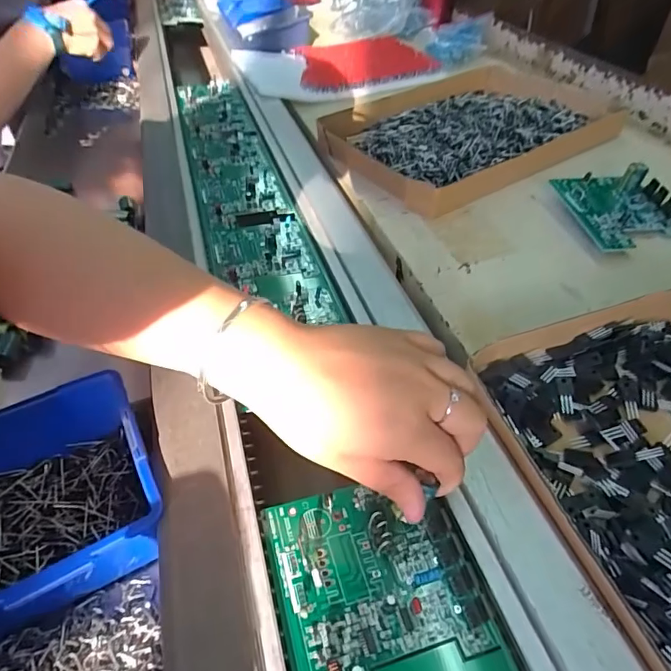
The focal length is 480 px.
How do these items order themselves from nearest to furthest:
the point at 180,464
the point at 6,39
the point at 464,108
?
1. the point at 180,464
2. the point at 464,108
3. the point at 6,39

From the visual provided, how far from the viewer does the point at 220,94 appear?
2.415 ft

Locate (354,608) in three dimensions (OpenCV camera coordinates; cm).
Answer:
(0.9, 12.8, 22.4)

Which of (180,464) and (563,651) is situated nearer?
(563,651)

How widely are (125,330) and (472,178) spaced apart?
0.38 meters

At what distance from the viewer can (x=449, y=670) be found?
0.681 ft

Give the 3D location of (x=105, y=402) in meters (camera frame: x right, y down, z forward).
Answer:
(-0.151, 0.044, 0.312)

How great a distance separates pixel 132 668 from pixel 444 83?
0.73 meters

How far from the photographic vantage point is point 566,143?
21.07 inches

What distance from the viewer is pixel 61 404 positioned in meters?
0.30

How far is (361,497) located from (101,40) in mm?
840

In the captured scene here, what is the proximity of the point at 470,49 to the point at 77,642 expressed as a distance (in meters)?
0.94

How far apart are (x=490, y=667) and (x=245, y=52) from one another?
38.68 inches

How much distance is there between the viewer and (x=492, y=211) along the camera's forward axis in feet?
1.62

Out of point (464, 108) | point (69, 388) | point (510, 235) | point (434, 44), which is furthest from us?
point (434, 44)

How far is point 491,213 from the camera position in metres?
0.49

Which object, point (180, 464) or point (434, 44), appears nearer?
point (180, 464)

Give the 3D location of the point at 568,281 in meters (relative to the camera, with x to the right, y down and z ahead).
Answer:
(0.194, -0.045, 0.397)

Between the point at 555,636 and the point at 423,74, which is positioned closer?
the point at 555,636

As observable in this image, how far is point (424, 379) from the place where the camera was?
0.721 feet

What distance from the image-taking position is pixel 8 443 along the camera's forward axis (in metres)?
0.30

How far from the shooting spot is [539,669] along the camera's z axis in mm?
204

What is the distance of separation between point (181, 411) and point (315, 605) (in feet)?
0.44
